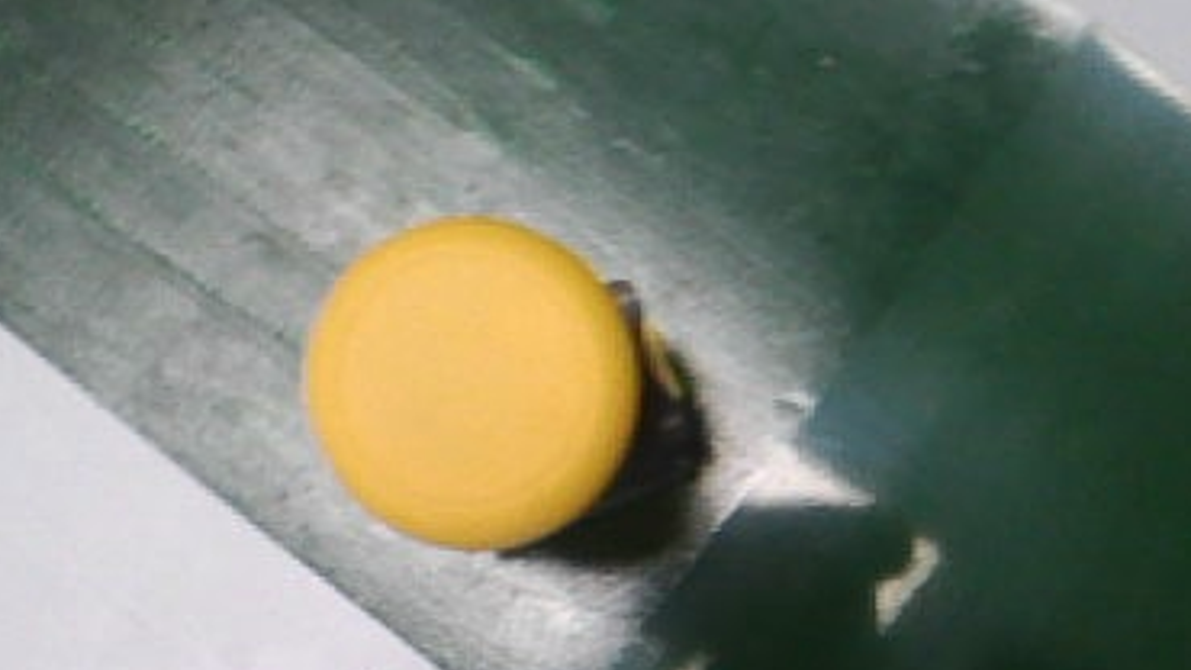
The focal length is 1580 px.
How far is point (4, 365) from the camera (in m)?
0.32
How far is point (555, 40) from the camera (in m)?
0.25
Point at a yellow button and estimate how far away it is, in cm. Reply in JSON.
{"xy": [471, 362], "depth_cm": 15.5}
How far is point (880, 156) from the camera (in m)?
0.25
